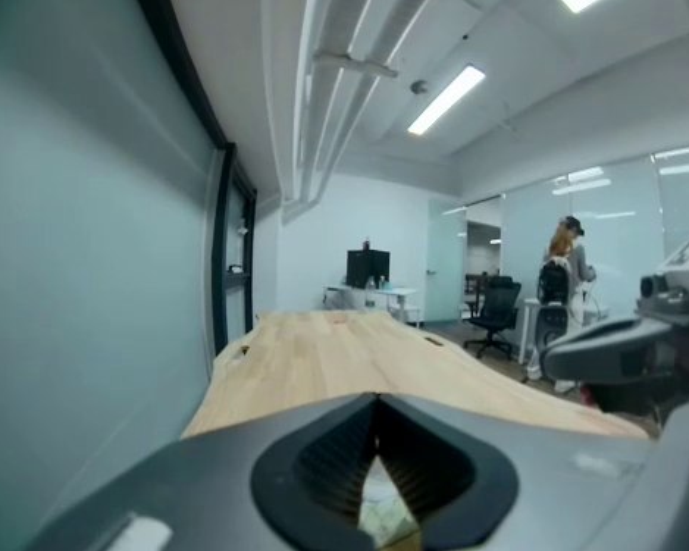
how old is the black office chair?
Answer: i can't tell the chair's age from a photo.
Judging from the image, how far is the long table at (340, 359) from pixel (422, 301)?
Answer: 3.45 m
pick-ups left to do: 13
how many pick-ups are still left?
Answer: 13 pick-ups
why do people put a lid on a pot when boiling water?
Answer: it keeps the heat in so the water boils faster.
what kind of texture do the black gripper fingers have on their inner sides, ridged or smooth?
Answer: ridged
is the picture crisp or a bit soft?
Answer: it's a bit soft, with fine details looking blurry.
